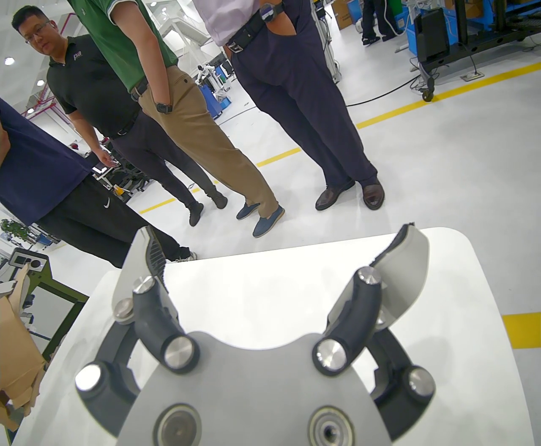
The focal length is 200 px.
Of the spot at pixel (x=397, y=25) and the spot at pixel (x=206, y=207), is the latter farther from the camera? (yes/no)
no
Report the depth value at the spot at pixel (x=474, y=358). (in inches) A rough figure will do. Reply in plain English.
Around 6 in.
Between the spot at pixel (x=107, y=294) and the spot at pixel (x=460, y=266), how far is it, in inches? A rough figure will do. Reply in plain English.
Just about 33 in.
Please give distance of the spot at pixel (x=397, y=25) from the spot at pixel (x=474, y=358). (in inches) A rough figure will do. Reply in plain English.
It's about 153 in.
am i right that the spot at pixel (x=300, y=78) is further from camera than the spot at pixel (x=107, y=294)
(yes/no)
yes
distance camera the spot at pixel (x=460, y=266)
(in inches) A rough figure will do. Reply in plain English.
I'd say 8 in.
How distant is the spot at pixel (x=206, y=207) from the spot at pixel (x=124, y=139), in inches? A rough figure will do. Reply in plain English.
roughly 36 in
